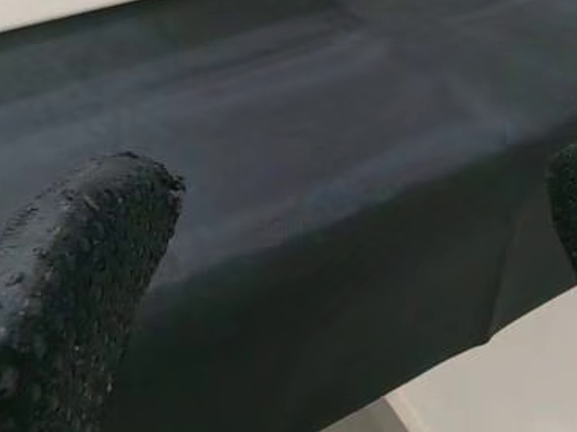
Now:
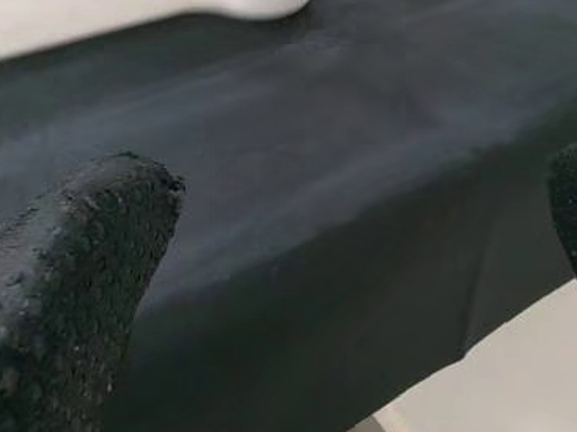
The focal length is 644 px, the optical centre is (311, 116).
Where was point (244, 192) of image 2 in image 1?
[285, 171]
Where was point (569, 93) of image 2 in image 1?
out of view
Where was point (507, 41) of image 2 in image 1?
[538, 45]
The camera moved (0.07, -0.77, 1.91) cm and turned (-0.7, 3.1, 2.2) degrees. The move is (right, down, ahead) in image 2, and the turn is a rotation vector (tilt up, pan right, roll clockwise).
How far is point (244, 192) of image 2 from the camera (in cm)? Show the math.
Match in image 1: (285, 171)
Lens distortion: small
With the camera's turn undone = (285, 171) rotated by (0.7, -3.1, -2.2) degrees = (252, 165)
Disparity in y = 165 − 192 = -27 px
Pixels from centre = 165 − 116 = 49 px
Depth = (focal length × move down − pixels from centre × move ahead) ÷ disparity = (644 × (-0.77) − 49 × 1.91) ÷ (-27) = (-495.88 − 93.59) ÷ (-27) = -589.47 ÷ (-27) = 21.8 cm
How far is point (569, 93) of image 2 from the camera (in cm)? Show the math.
Match in image 1: out of view, so can't triangulate
Estimated depth ≈ 28.4 cm
